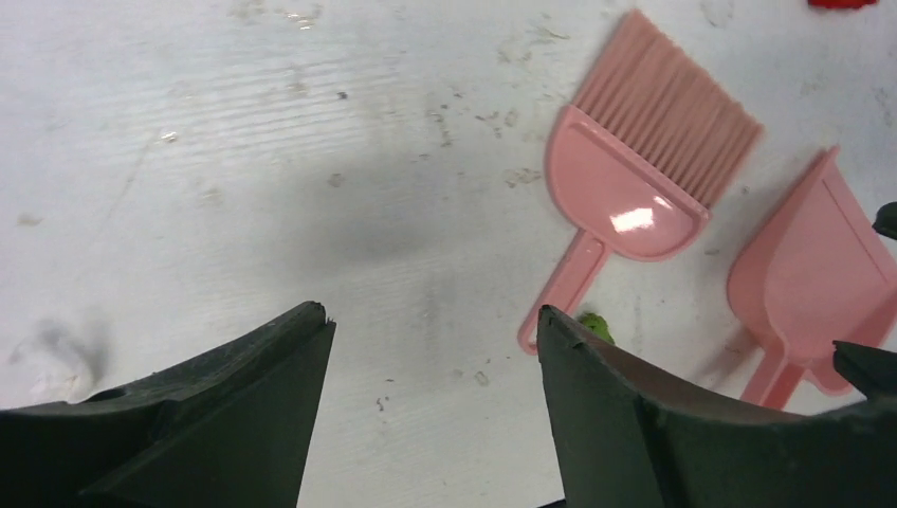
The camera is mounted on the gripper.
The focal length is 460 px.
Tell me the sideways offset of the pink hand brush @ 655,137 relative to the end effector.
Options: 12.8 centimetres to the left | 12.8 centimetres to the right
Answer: 12.8 centimetres to the right
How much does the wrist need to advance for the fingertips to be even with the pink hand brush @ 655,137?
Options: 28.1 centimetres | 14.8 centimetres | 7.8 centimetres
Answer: 14.8 centimetres
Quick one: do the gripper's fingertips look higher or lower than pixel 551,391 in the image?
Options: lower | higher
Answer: higher
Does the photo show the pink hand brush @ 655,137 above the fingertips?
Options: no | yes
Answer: yes
